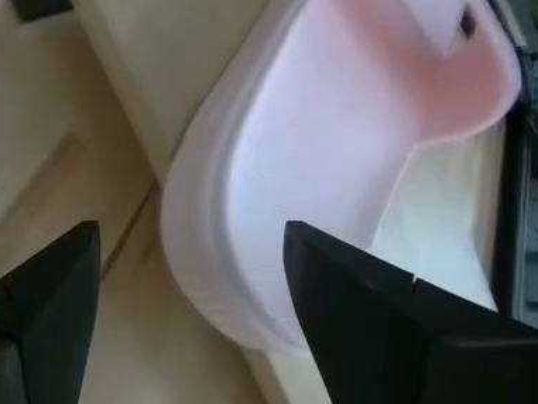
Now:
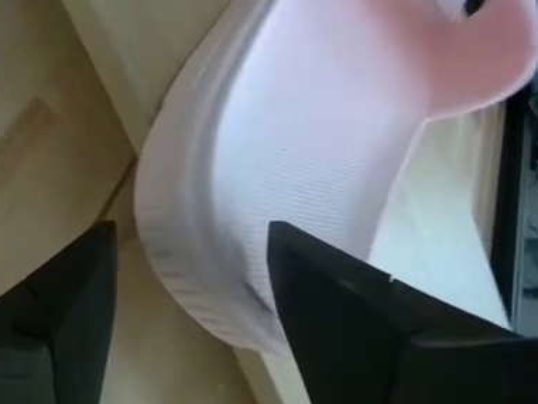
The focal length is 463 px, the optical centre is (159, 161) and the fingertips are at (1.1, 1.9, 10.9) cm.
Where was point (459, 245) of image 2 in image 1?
[455, 260]
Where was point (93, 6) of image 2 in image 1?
[125, 59]
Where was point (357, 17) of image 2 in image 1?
[353, 58]
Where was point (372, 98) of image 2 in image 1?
[367, 130]
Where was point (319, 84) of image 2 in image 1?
[319, 119]
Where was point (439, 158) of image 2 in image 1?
[438, 178]
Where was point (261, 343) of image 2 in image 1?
[266, 343]
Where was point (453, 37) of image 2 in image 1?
[440, 71]
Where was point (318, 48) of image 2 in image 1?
[317, 88]
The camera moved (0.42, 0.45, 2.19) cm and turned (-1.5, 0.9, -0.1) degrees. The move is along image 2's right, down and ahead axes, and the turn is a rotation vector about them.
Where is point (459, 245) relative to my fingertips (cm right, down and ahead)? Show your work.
In image 1: (455, 260)
Lens distortion: small
With the camera's turn undone = (455, 260) rotated by (1.5, -0.9, 0.1) degrees = (443, 247)
Shift in x = 443 − 459 = -16 px
Pixels from centre = 443 − 159 = 284 px
Depth = (focal length × move right − pixels from centre × move ahead) ÷ shift = (463 × 0.42 − 284 × 2.19) ÷ (-16) = (194.46 − 621.96) ÷ (-16) = -427.5 ÷ (-16) = 26.7 cm
Right of the camera ≈ 17.5 cm
Down from the camera ≈ 4.9 cm
From the fingertips = (right, down, depth) − fingertips = (17.5, 4.9, 26.7) − (1.1, 1.9, 10.9) = (16.4, 3.0, 15.8) cm
Between the fingers? no
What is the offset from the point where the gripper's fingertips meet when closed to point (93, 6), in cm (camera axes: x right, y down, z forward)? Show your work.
In image 1: (125, 59)
Lens distortion: small
With the camera's turn undone = (125, 59) rotated by (1.5, -0.9, 0.1) degrees = (118, 46)
Shift in y = 46 − 6 = 40 px
Pixels from centre = 46 − 161 = -115 px
Depth = (focal length × move down − pixels from centre × move ahead) ÷ shift = (463 × 0.45 − (-115) × 2.19) ÷ 40 = (208.35 − (-251.85)) ÷ 40 = 460.2 ÷ 40 = 11.5 cm
Right of the camera = (x − centre x) × depth ÷ focal length = (93 − 159) × 11.5 ÷ 463 = -1.6 cm
Down from the camera = (y − centre y) × depth ÷ focal length = (6 − 161) × 11.5 ÷ 463 = -3.8 cm
From the fingertips = (right, down, depth) − fingertips = (-1.6, -3.8, 11.5) − (1.1, 1.9, 10.9) = (-2.7, -5.7, 0.6) cm
Between the fingers? no
